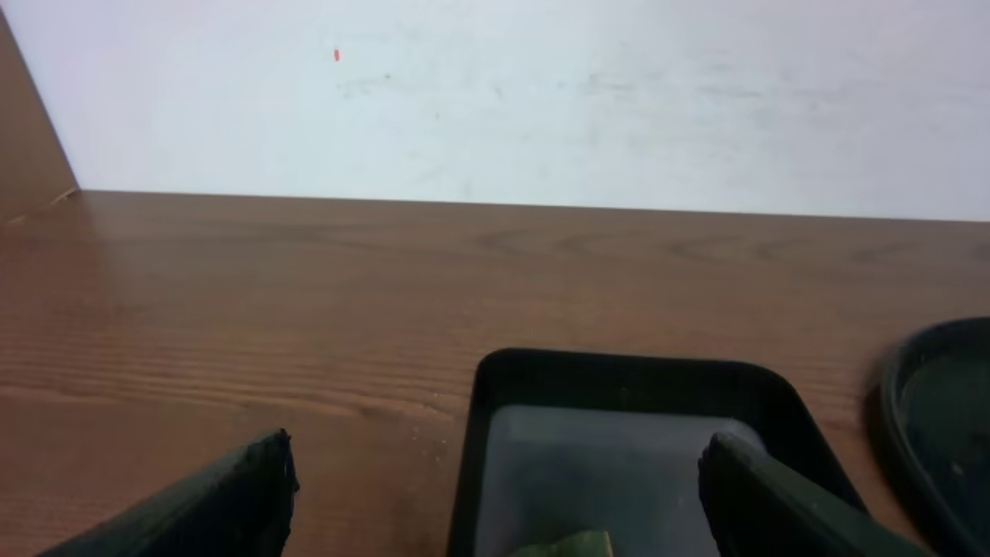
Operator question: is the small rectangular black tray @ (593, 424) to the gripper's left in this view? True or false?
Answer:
False
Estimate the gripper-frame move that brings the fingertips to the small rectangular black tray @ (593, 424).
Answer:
Right by 5.9 centimetres; down by 14.7 centimetres; forward by 17.1 centimetres
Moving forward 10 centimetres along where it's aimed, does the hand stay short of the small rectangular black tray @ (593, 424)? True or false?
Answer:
True
